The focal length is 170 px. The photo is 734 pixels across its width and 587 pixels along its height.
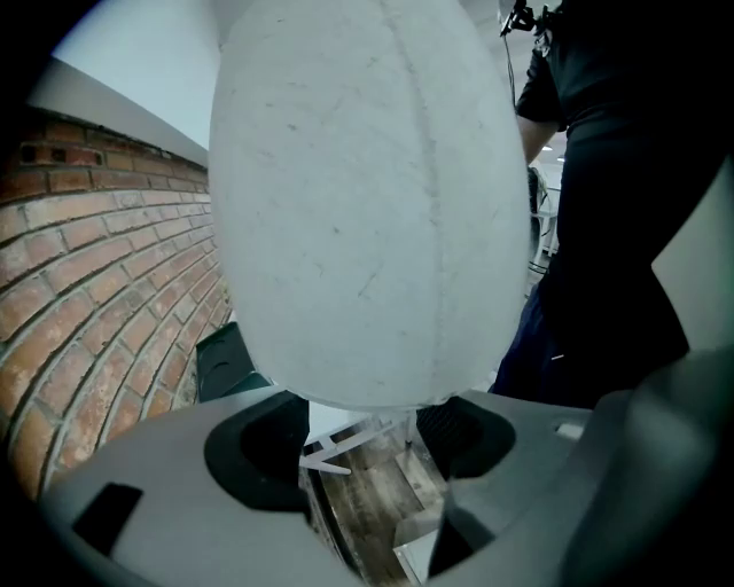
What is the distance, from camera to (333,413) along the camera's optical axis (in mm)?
270

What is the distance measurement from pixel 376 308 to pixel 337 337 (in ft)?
0.045

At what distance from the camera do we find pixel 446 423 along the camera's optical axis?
62 millimetres

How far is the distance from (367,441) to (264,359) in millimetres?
1048

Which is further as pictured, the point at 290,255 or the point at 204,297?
the point at 204,297

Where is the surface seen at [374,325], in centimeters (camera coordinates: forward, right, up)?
(4.4, 0.2, -0.7)

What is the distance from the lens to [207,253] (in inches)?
22.99

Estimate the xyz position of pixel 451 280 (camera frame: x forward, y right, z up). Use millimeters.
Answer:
(41, 21, 4)

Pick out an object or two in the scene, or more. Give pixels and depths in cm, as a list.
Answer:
- shade [361,206]: 3.5 cm

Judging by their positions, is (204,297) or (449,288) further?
(204,297)

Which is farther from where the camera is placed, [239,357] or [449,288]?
[239,357]

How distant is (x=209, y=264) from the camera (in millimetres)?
587

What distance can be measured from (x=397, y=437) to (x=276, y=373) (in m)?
1.039

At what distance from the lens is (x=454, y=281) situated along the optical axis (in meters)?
0.041

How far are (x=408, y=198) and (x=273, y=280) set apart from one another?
0.128ft

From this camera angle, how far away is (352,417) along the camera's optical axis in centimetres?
26.0

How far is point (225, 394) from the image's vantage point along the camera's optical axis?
23.5 cm

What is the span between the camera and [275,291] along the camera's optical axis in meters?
0.045
